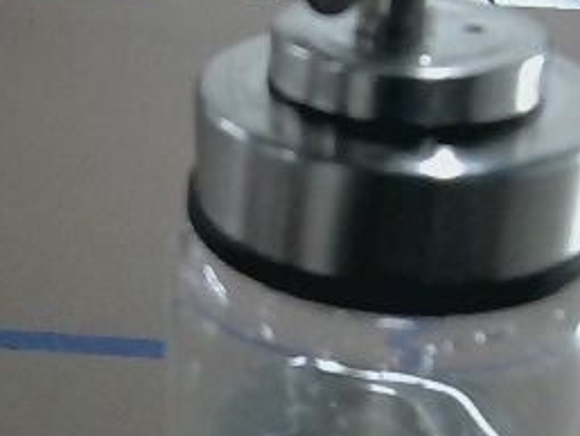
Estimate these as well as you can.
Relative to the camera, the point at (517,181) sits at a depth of 0.112 metres.
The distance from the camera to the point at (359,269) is 0.114 metres.
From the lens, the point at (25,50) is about 0.592 metres away.
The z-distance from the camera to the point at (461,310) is 0.117 metres.
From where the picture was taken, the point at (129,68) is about 0.576 metres away.
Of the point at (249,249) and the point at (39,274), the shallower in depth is the point at (249,249).
